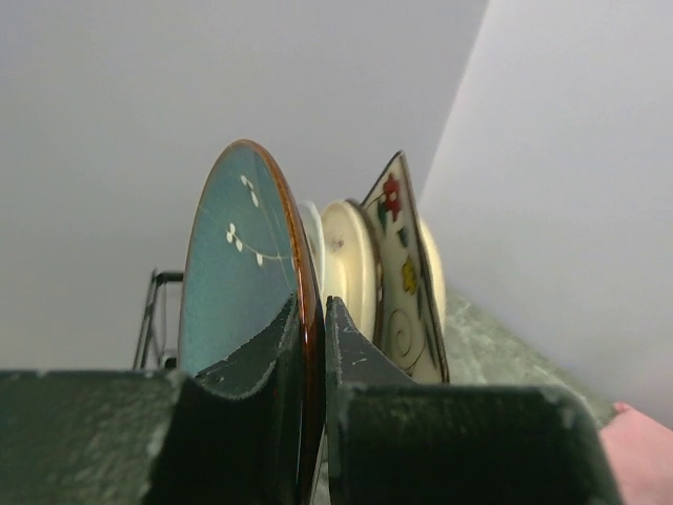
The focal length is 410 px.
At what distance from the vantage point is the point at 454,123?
0.825m

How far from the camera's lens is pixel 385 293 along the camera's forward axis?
0.387 m

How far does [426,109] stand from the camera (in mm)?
767

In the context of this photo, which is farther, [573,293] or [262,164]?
[573,293]

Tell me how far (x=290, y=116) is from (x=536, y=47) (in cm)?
43.8

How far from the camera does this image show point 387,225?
1.328 feet

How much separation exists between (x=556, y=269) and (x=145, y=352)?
2.340 ft

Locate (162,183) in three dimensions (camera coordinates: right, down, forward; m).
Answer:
(-0.203, -0.084, 0.483)

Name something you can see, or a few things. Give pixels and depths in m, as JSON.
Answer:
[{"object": "plate", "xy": [237, 274], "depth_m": 0.226}]

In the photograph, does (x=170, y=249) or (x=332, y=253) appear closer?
(x=332, y=253)

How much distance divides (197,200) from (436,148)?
0.539 metres

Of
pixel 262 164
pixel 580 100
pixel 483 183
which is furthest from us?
pixel 483 183

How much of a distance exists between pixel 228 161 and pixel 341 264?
152 millimetres

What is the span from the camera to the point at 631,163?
2.079 feet

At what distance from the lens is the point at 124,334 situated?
1.869 feet

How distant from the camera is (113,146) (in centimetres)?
42.0

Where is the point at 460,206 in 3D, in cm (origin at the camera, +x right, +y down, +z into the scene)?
(26.8, -10.4, 88.2)

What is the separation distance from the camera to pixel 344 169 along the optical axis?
707 mm
